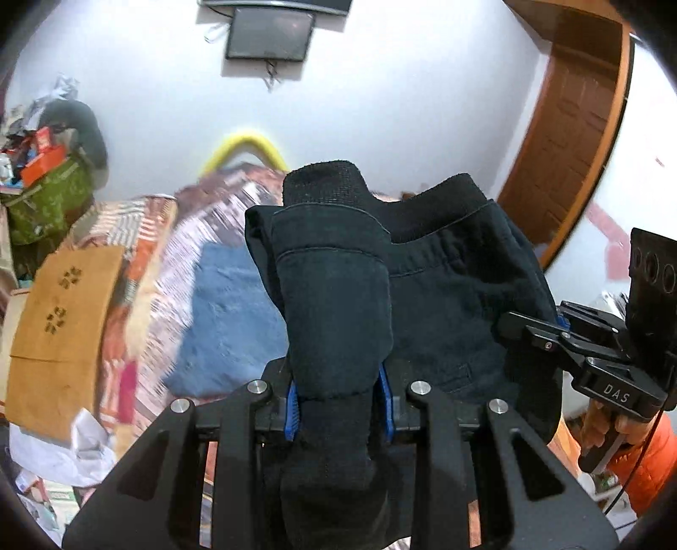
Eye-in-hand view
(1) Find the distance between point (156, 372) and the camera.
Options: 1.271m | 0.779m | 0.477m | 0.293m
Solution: 0.293m
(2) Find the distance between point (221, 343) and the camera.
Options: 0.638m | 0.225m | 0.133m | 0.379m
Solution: 0.379m
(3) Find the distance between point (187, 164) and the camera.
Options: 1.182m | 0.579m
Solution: 1.182m
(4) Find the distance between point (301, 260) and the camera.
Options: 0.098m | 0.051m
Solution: 0.098m
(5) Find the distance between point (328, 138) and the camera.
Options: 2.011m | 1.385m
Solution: 1.385m
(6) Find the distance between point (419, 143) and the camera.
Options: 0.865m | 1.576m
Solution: 1.576m
